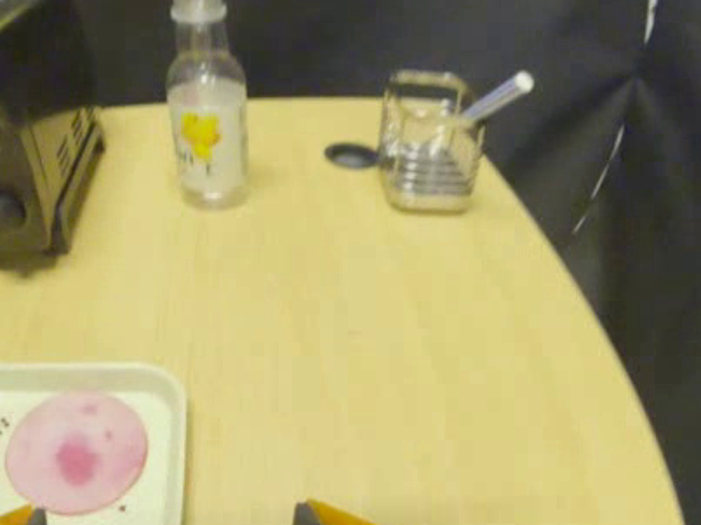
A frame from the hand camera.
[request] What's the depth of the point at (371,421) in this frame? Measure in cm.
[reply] 29.9 cm
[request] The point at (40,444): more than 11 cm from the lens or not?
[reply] Yep
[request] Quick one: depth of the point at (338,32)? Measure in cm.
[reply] 67.0 cm
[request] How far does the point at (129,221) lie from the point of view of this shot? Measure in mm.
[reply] 427 mm
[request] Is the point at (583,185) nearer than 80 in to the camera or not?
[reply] Yep
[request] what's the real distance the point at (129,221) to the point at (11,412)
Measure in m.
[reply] 0.216 m
